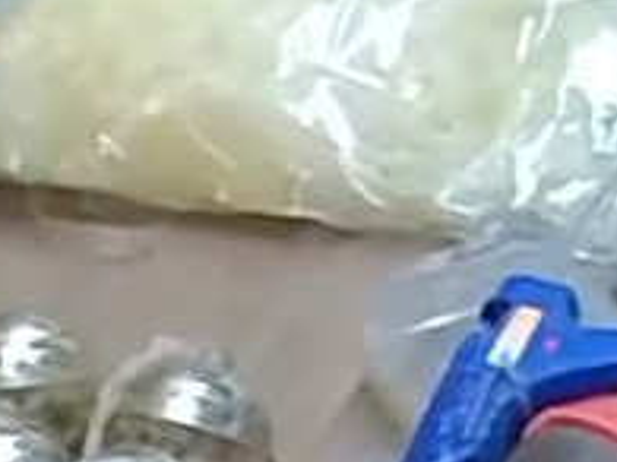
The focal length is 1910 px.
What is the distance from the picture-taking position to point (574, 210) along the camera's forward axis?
740 mm

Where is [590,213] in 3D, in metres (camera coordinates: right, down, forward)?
(0.109, -0.007, 0.732)

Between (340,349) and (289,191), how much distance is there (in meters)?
0.090

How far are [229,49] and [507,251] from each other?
0.499ft

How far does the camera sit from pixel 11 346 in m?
0.671

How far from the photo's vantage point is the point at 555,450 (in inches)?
23.89

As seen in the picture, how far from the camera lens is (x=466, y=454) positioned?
587 mm

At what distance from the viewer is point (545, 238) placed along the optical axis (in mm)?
720

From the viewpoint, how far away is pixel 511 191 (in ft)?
2.508

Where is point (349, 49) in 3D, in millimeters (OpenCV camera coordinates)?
(17, -75, 785)

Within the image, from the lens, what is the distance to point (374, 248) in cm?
75.1

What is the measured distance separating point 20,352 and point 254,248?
0.440 feet

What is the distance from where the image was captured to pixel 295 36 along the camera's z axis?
0.784 meters

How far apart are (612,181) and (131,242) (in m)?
0.197

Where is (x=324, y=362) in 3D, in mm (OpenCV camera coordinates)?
(6, 49, 706)

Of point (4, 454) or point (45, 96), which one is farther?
point (45, 96)

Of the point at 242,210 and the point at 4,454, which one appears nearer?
the point at 4,454

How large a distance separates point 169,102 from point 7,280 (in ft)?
0.319

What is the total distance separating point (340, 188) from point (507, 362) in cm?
17.0

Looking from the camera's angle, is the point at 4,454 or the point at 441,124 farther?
the point at 441,124

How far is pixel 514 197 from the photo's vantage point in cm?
76.4
